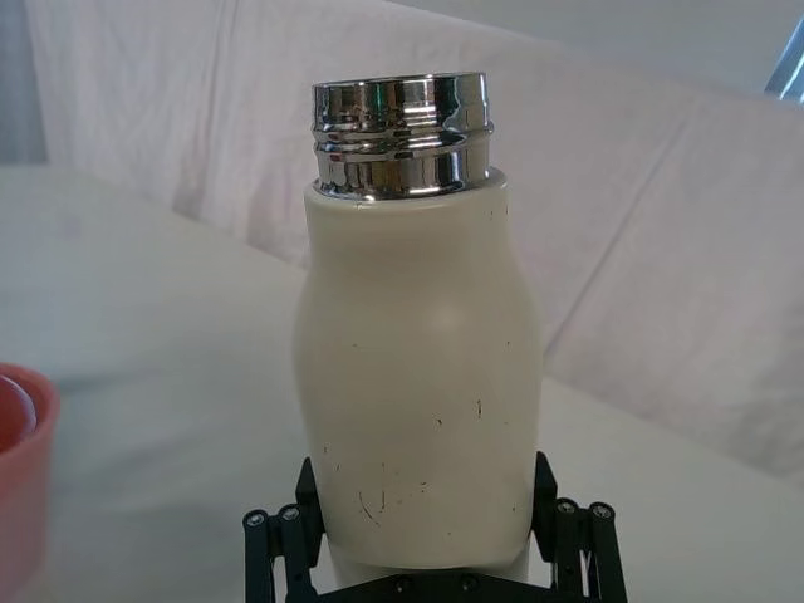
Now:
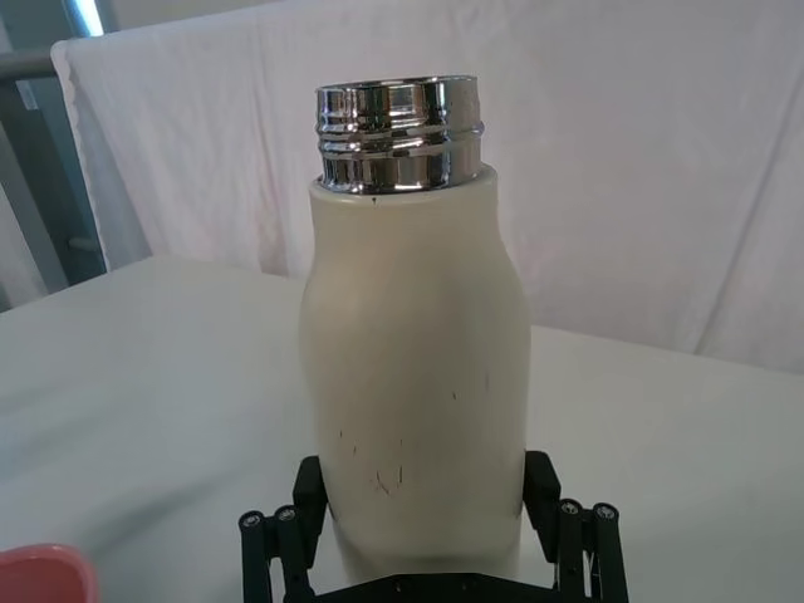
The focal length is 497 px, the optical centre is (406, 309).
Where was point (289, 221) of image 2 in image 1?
[216, 172]
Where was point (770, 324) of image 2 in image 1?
[588, 358]
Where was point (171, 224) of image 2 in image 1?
[83, 137]
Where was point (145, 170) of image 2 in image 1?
[68, 74]
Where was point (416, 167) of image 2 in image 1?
moved
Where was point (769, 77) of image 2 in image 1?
[626, 177]
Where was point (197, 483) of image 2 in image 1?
[103, 375]
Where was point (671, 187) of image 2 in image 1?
[546, 237]
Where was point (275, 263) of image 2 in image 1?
[189, 207]
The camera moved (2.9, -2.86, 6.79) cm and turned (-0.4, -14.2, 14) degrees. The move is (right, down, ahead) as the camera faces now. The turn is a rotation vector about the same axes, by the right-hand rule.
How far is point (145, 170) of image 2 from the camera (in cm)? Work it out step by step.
In image 1: (68, 74)
Lens distortion: small
With the camera's turn undone = (68, 74) rotated by (0.4, 14.2, -14) degrees = (184, 164)
Shift in x = 184 − 145 = 39 px
Pixels from centre = 184 − 406 = -222 px
Depth = (focal length × move right − pixels from centre × move ahead) ÷ shift = (497 × 2.9 − (-222) × 6.79) ÷ 39 = (1441.3 − (-1507.38)) ÷ 39 = 2948.68 ÷ 39 = 75.6 cm
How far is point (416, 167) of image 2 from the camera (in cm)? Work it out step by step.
In image 1: it moved, so can't triangulate
Estimated depth ≈ 10.5 cm
